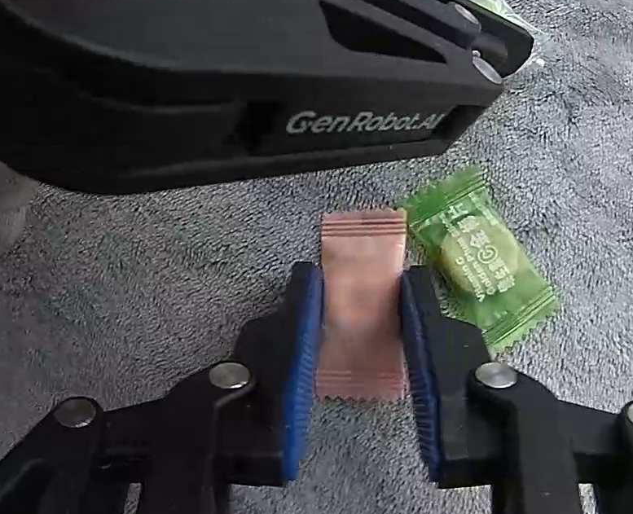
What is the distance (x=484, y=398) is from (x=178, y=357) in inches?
3.15

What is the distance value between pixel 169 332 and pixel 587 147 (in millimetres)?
131

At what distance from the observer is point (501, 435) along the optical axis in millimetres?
72

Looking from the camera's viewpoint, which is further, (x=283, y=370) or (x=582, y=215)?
(x=582, y=215)

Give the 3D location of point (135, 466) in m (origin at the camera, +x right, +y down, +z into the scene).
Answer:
(-0.029, 0.035, 0.072)

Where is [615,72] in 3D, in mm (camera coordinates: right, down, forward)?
(100, -57, 137)

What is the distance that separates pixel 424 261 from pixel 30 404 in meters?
0.119

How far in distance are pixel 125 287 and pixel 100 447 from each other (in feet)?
0.228

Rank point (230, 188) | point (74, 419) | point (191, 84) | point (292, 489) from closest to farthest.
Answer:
point (191, 84) → point (74, 419) → point (292, 489) → point (230, 188)

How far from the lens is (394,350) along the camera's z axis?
11.6 cm

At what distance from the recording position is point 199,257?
0.133 meters

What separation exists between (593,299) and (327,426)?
7.7cm

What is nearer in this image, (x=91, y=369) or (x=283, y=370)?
(x=283, y=370)

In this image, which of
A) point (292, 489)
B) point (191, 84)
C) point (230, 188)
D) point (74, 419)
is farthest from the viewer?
point (230, 188)

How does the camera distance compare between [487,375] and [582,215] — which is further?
[582,215]

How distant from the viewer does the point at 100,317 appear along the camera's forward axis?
0.429ft

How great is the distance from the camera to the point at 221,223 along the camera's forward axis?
0.443 feet

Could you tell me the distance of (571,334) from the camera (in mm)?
121

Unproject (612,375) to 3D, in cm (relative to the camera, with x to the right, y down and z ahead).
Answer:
(7.7, 3.6, 11.6)

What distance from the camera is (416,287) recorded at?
0.359 feet

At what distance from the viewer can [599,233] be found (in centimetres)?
12.6

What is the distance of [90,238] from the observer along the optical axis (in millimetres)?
137
